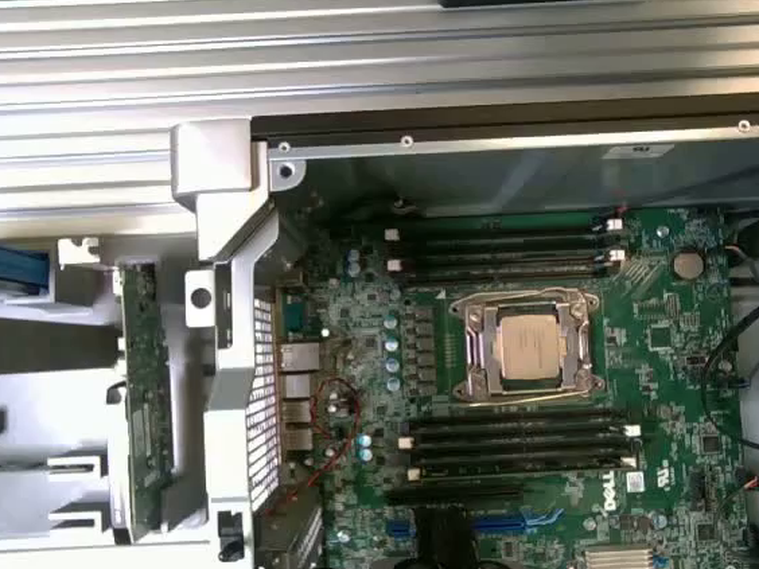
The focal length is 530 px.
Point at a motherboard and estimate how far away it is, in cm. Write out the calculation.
Position in the image: (499, 369)
Edge pixels: (510, 215), (520, 562)
Size in the image = sqrt((520 - 510)**2 + (562 - 215)**2) = 347 px
Real size ~ 23.5 cm
Distance from the camera = focal length * real size / size in the image = 530 * 23.5 / 347 = 35.9 cm
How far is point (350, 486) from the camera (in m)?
0.357
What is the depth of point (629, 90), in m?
0.389
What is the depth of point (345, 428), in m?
0.357
